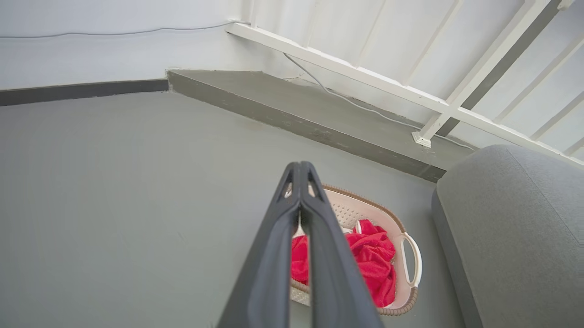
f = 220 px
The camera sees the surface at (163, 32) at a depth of 0.656 m.
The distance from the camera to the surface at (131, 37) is 0.620 m.
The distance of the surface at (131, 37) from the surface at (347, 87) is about 0.830 m.
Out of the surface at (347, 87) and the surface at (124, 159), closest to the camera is the surface at (124, 159).
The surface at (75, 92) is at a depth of 0.635 m.
